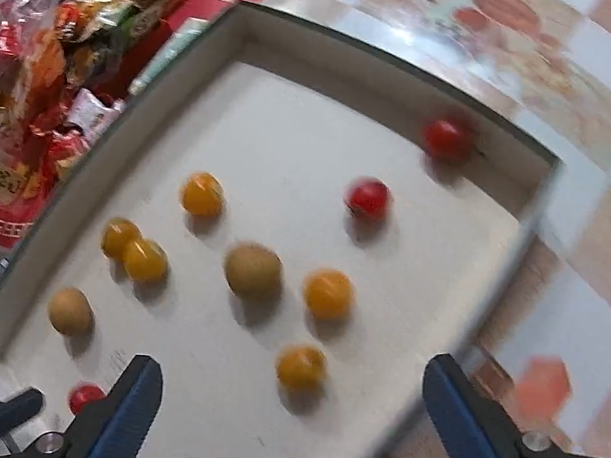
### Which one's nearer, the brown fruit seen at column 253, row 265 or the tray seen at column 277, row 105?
the brown fruit

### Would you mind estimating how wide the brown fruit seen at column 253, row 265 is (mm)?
25 millimeters

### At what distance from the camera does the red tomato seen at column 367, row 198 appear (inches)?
7.0 inches

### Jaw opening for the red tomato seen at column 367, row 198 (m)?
0.020 meters

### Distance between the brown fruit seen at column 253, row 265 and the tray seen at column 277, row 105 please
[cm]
10.5 centimeters

